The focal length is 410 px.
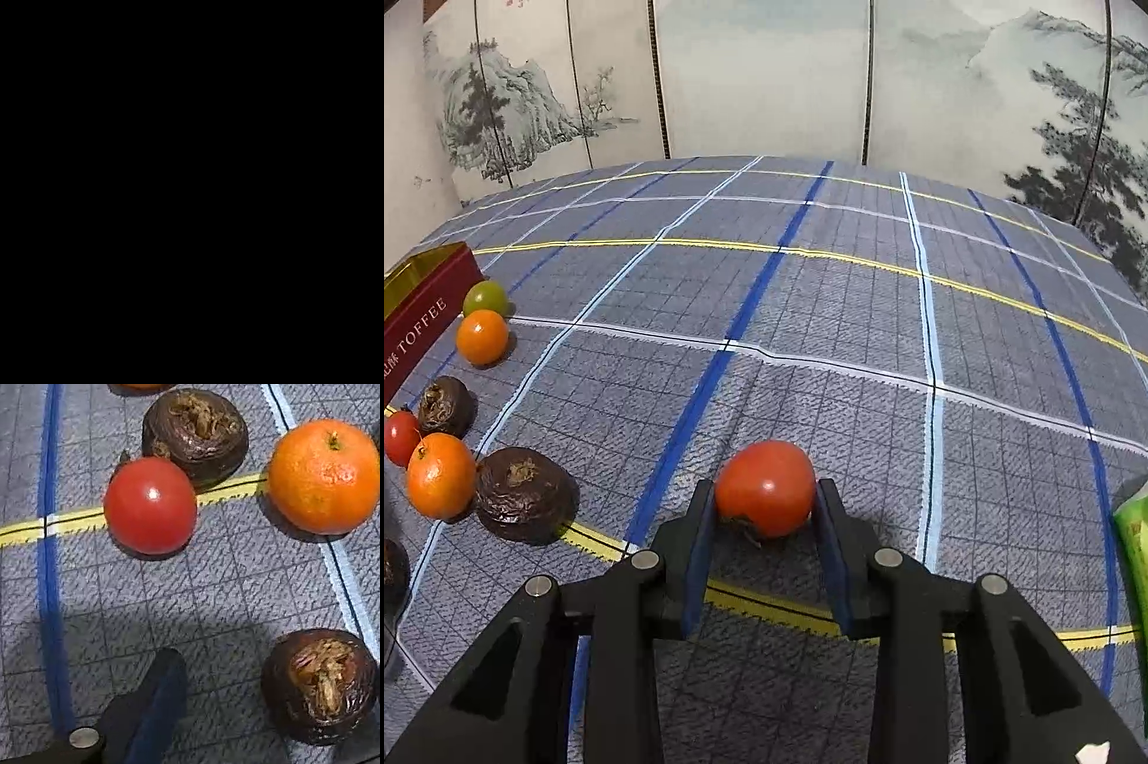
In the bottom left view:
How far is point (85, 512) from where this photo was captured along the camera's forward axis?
0.153m

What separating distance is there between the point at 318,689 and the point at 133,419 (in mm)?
133

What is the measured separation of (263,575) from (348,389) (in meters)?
0.106

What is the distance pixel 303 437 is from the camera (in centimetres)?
12.3

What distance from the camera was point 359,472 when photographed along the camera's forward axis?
0.118 m

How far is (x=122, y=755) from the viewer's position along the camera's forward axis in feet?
0.255

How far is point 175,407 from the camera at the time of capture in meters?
0.139

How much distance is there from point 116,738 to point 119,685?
46 mm

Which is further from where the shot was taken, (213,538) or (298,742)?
(213,538)

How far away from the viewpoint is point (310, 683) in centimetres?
10.3

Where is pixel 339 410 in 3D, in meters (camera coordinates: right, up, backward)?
(0.065, 0.074, -0.164)

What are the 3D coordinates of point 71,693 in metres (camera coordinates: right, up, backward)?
(-0.040, -0.039, -0.128)

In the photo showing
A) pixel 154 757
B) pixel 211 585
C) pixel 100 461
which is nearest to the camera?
pixel 154 757

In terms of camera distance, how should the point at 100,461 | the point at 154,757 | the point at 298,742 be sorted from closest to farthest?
1. the point at 154,757
2. the point at 298,742
3. the point at 100,461

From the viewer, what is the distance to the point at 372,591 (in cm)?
13.2

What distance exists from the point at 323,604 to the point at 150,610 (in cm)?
5.8

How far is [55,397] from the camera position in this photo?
180 millimetres

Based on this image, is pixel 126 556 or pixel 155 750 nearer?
pixel 155 750

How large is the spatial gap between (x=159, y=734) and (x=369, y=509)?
9.4 cm

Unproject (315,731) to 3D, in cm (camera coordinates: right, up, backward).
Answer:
(3.2, -4.3, -10.0)

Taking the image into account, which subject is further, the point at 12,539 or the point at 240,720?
the point at 12,539

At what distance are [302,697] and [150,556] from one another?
0.072 m

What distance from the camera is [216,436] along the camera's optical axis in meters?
0.137
